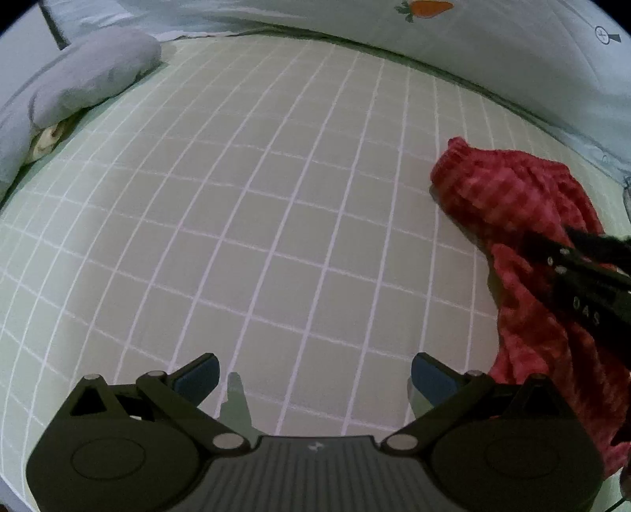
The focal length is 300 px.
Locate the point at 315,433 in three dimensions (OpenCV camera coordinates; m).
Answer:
(0.000, 0.086, 0.156)

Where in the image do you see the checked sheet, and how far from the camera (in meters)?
(256,197), 0.212 meters

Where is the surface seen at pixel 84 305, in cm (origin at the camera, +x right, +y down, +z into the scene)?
(-17.0, 1.5, 16.8)

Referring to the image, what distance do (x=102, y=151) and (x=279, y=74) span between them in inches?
8.63

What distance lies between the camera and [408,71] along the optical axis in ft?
1.035

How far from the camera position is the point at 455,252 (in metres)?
0.212

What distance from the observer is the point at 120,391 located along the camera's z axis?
7.8 cm

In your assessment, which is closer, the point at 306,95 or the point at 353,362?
the point at 353,362

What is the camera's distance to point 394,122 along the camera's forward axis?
26.4cm

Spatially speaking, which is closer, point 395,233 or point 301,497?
point 301,497

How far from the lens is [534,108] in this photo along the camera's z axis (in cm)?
30.0

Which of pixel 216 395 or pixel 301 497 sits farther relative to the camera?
pixel 216 395

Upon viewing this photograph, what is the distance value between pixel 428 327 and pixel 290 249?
0.108m

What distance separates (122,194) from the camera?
20.4 centimetres

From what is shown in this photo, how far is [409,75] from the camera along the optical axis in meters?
0.311

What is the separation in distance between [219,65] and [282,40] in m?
0.117

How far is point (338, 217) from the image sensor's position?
0.697 ft

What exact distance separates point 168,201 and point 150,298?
0.081 metres
